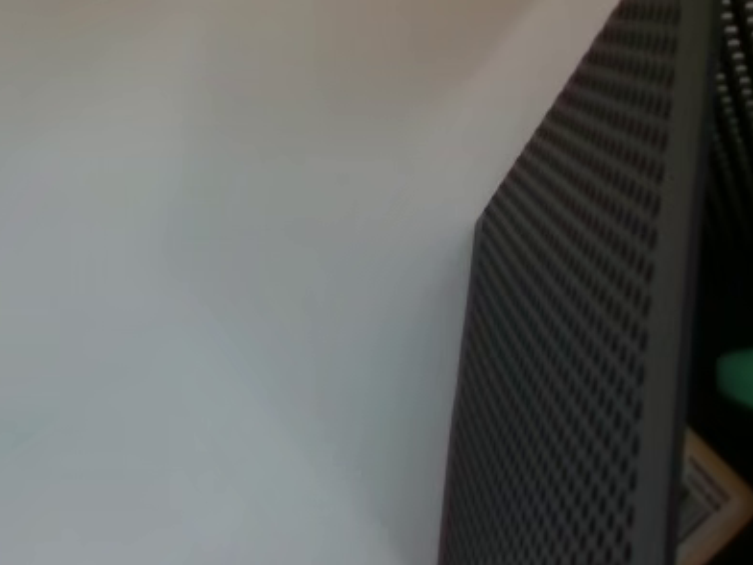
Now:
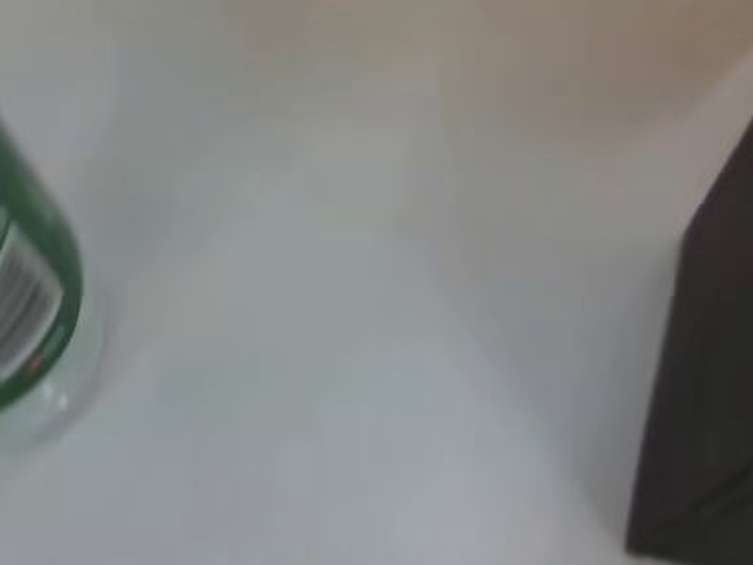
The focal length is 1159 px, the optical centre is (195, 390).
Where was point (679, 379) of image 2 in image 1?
[482, 416]
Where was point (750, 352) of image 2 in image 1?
[563, 435]
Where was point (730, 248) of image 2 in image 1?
[530, 278]
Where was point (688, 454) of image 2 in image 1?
[500, 525]
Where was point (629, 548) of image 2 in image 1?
out of view
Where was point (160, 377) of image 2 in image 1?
out of view
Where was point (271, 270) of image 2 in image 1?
[18, 301]
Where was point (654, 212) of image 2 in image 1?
[442, 203]
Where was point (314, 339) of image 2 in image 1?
[75, 382]
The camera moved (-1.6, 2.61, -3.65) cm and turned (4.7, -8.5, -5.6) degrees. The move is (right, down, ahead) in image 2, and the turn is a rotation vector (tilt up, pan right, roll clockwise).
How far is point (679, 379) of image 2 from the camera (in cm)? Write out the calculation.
In image 1: (482, 416)
Lens distortion: small
With the camera's turn undone = (482, 416) rotated by (-4.7, 8.5, 5.6) degrees = (666, 554)
Parallax in y = 554 - 379 = 175 px
Pixels from centre = 554 - 390 = 164 px
Depth = (focal length * move down - pixels from centre * move ahead) / parallax = (1159 * 2.61 - 164 * (-3.65)) / 175 = (3024.99 - (-598.6)) / 175 = 3623.59 / 175 = 20.7 cm
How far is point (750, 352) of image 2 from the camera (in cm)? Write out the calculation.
In image 1: (563, 435)
Lens distortion: too large to triangulate
Depth by eye ≈ 16.1 cm
